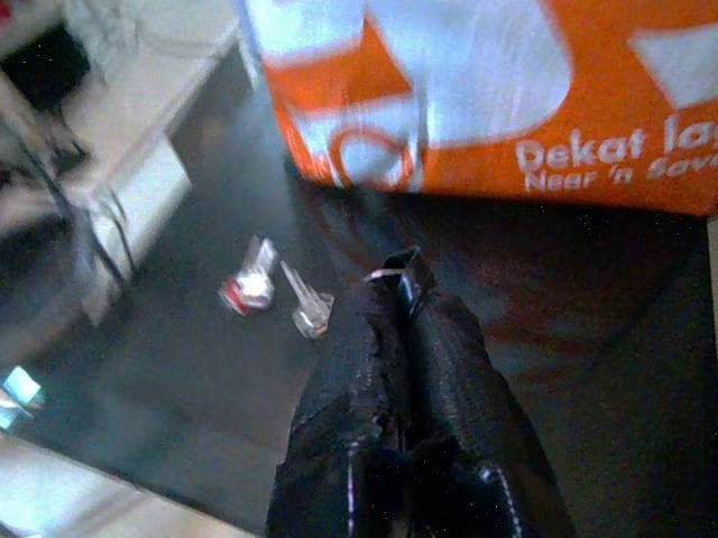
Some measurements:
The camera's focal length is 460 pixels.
From the camera, how far is pixel 623,21?
15.4 centimetres
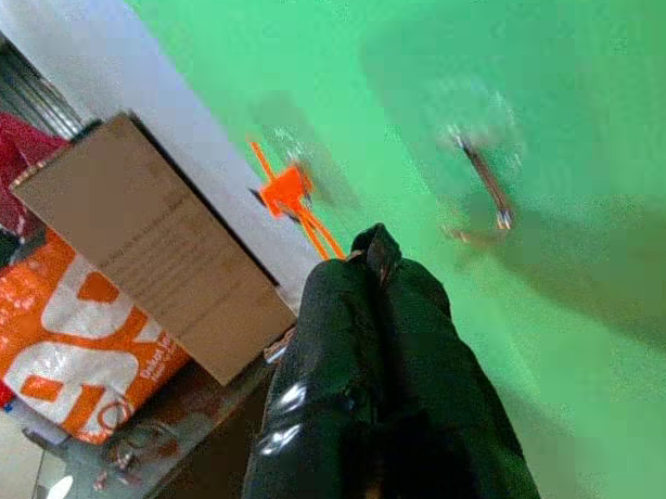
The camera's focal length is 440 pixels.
From the camera, how far is pixel 298,99?
15.3 centimetres
